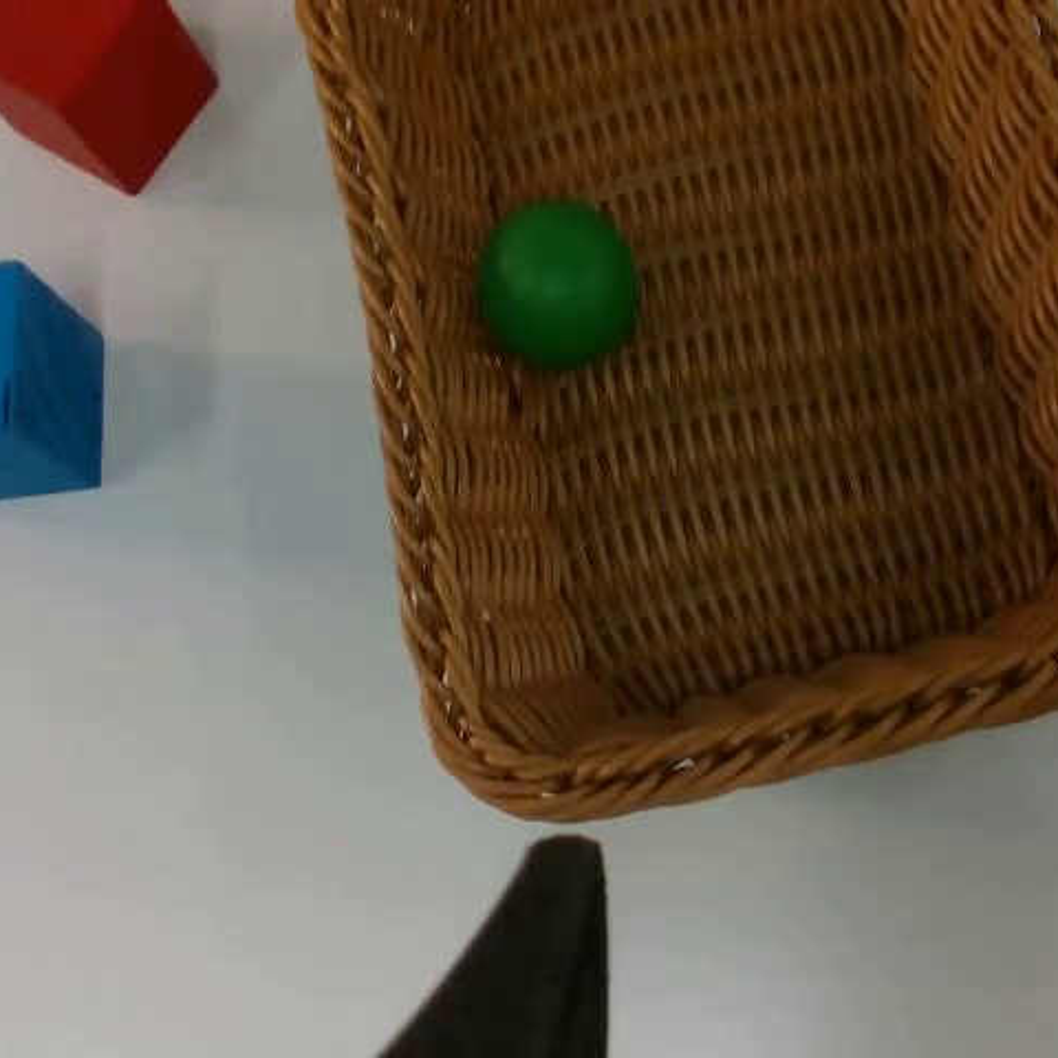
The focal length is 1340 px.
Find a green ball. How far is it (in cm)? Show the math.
Position in the image: (558, 285)
Opposite edges: (558, 199), (558, 369)
Span in pixels = 369 - 199 = 170 px
True span ≈ 4.4 cm
Depth = focal length × true span / span in pixels = 1340 × 4.4 / 170 = 34.7 cm
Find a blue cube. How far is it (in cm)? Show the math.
Position in the image: (25, 382)
Opposite edges: (33, 272), (33, 494)
Span in pixels = 494 - 272 = 222 px
True span ≈ 6.3 cm
Depth = focal length × true span / span in pixels = 1340 × 6.3 / 222 = 38.0 cm
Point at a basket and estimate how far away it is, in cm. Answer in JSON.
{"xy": [435, 508], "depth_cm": 31.6}
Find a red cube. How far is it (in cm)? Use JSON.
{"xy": [91, 76], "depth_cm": 38.0}
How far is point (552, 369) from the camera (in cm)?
37.0
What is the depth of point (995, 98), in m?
0.36
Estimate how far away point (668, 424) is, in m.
0.37
